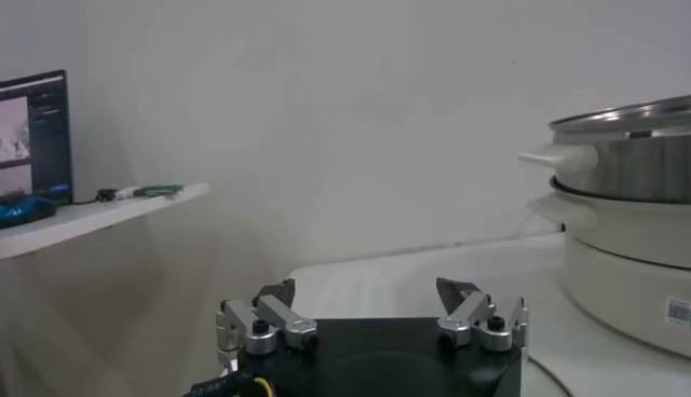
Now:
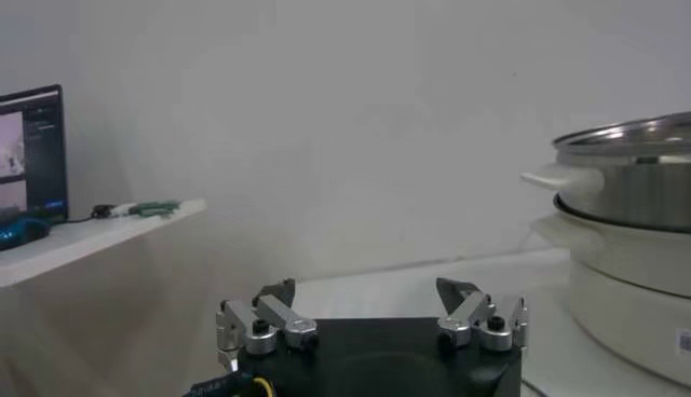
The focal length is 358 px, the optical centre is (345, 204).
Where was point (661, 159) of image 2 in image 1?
[653, 133]
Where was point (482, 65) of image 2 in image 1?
[481, 52]
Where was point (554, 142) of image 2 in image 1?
[552, 124]
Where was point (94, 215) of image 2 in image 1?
[98, 198]
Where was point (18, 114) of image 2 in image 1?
[23, 99]
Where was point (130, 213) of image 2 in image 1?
[134, 195]
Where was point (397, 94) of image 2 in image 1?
[398, 81]
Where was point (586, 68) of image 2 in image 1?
[585, 55]
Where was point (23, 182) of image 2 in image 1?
[28, 166]
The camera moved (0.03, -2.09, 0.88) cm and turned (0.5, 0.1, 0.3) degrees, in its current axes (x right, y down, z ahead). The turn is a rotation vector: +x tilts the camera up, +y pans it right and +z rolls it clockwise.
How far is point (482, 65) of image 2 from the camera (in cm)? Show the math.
Same point in image 1: (481, 52)
Lens distortion: small
Without the rotation = (481, 52) rotated by (-0.5, -0.1, -0.3) degrees = (479, 55)
Disparity in y = 55 - 65 = -10 px
Pixels from centre = 55 - 204 = -149 px
Depth = (focal length * move down - pixels from centre * move ahead) / disparity = (358 * (-2.09) - (-149) * 0.88) / (-10) = (-748.22 - (-131.12)) / (-10) = -617.1 / (-10) = 61.7 cm
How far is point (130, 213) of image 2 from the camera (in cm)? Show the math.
Same point in image 1: (134, 195)
Lens distortion: small
Without the rotation = (134, 195) rotated by (-0.5, -0.1, -0.3) degrees = (133, 199)
Disparity in y = 199 - 213 = -14 px
Pixels from centre = 199 - 204 = -5 px
Depth = (focal length * move down - pixels from centre * move ahead) / disparity = (358 * (-2.09) - (-5) * 0.88) / (-14) = (-748.22 - (-4.4)) / (-14) = -743.82 / (-14) = 53.1 cm
